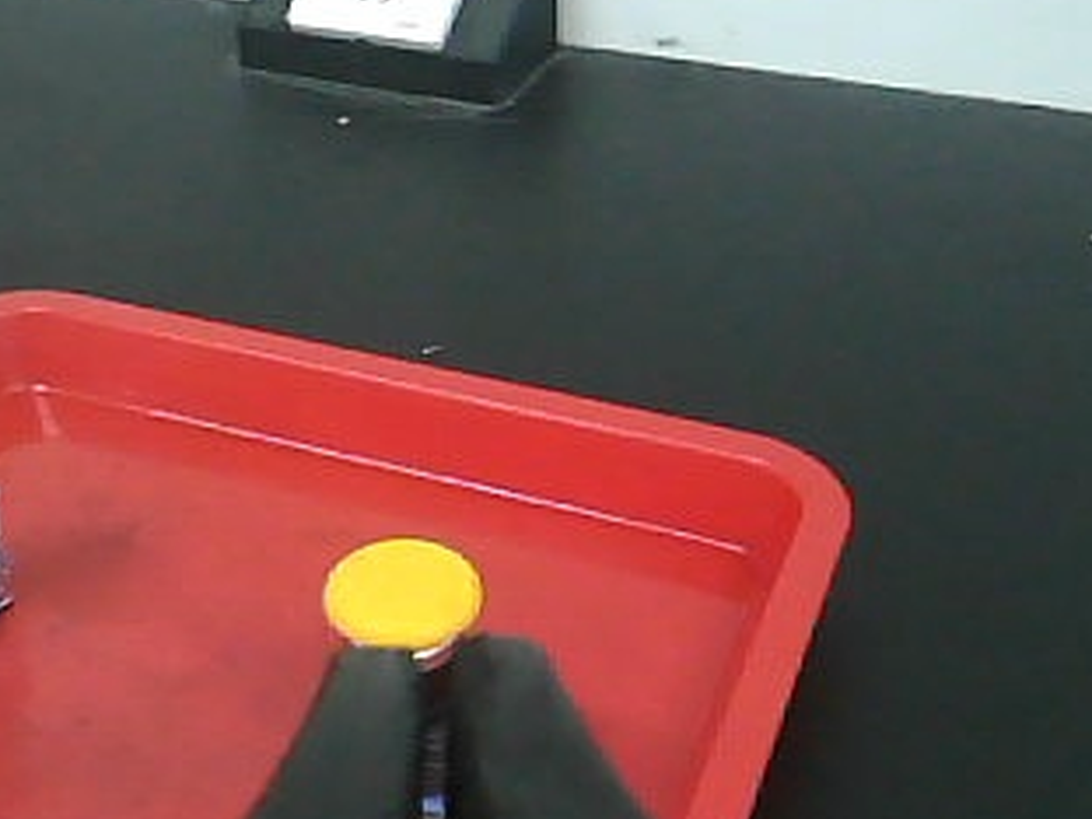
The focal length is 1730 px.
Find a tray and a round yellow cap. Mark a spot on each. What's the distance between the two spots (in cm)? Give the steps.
Tray: at (8, 806), depth ≈ 46.5 cm
Round yellow cap: at (407, 589), depth ≈ 42.1 cm
Offset in the image plane ≈ 12.5 cm
Depth offset = 46.5 - 42.1 = 4.4 cm
Total distance = √(offset in the image plane² + depth offset²) = √(12.5² + 4.4²) = 13.3 cm
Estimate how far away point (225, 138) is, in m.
0.83
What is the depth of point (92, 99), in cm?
86.9
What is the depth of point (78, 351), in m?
0.63
